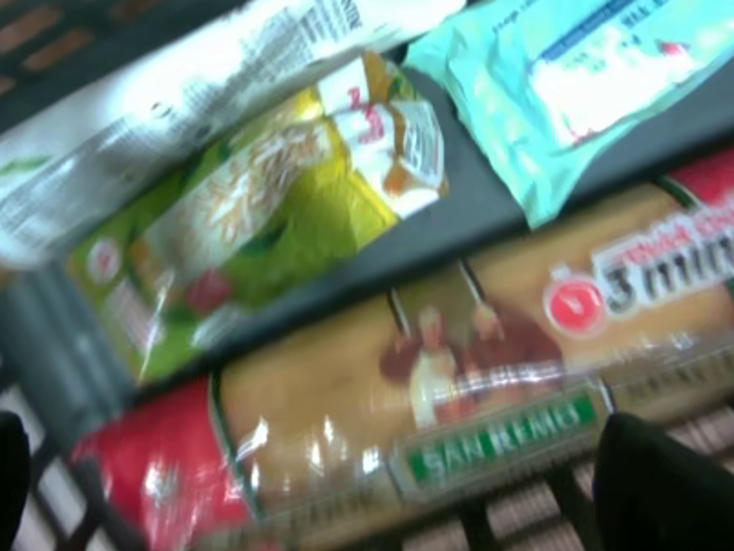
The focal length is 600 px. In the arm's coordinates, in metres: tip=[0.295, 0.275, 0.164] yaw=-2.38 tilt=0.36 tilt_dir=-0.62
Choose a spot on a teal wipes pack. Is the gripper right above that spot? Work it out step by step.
Teal wipes pack: pixel (634, 6)
Spot straight below the gripper: (324, 281)
Offset right in the picture ≈ 0.100 m
Offset up in the picture ≈ 0.098 m
Picture right, in the arm's axes = (cos(yaw), sin(yaw)) = (cos(-2.38), sin(-2.38)) = (-0.724, -0.690)
Picture up, in the arm's axes = (-sin(yaw), cos(yaw)) = (0.690, -0.724)
Move = offset right × picture right + offset up × picture up = 0.100 × (-0.724, -0.690) + 0.098 × (0.690, -0.724) = (-0.005, -0.140) m
New position = tip + move = (0.295, 0.275) + (-0.005, -0.140) = (0.290, 0.135) m
Distance to move = √((-0.005)² + (-0.140)²) = 0.140 m
Lined up (within 0.02 m)? 0.140 ≥ 0.02, so no
